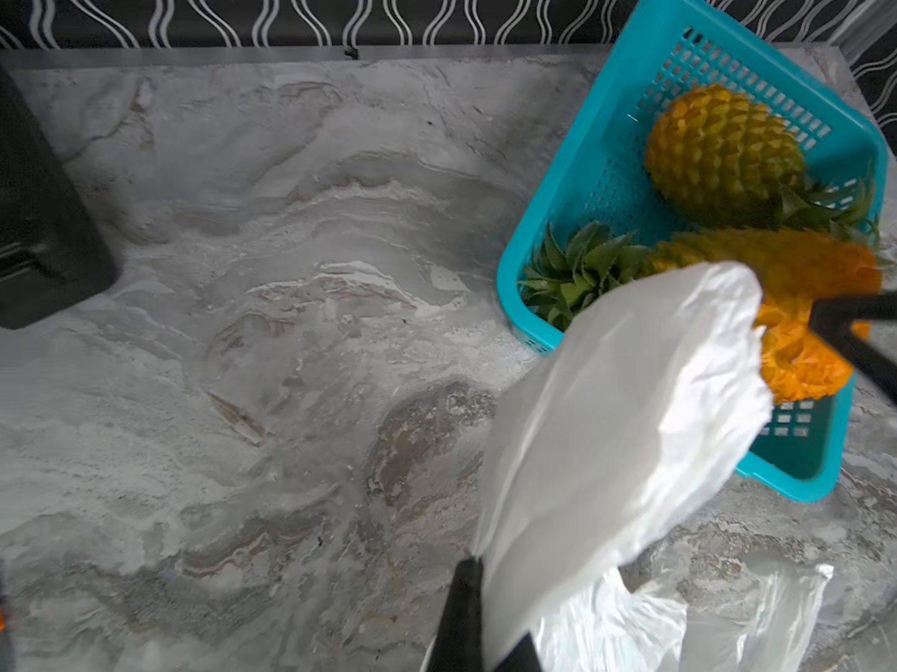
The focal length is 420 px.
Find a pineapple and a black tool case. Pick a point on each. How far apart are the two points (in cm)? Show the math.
Pineapple: pixel (723, 164), depth ~ 33.6 cm
Black tool case: pixel (6, 255), depth ~ 23.2 cm
Offset in the image plane ~ 46.8 cm
Depth offset = 33.6 - 23.2 = 10.4 cm
Total distance = sqrt(offset in the image plane**2 + depth offset**2) = sqrt(46.8**2 + 10.4**2) = 47.9 cm
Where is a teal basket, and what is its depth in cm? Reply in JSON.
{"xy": [682, 45], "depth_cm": 37.6}
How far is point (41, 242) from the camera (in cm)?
23.6
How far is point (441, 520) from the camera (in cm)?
31.0
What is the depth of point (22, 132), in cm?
25.2
